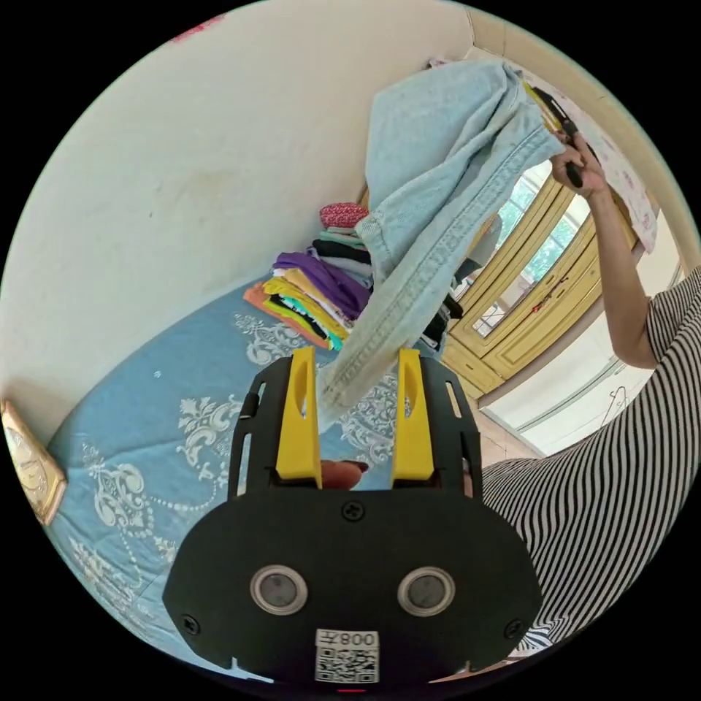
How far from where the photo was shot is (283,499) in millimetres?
48

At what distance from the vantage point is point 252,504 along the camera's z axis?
0.046 metres

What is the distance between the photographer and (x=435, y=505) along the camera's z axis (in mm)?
47
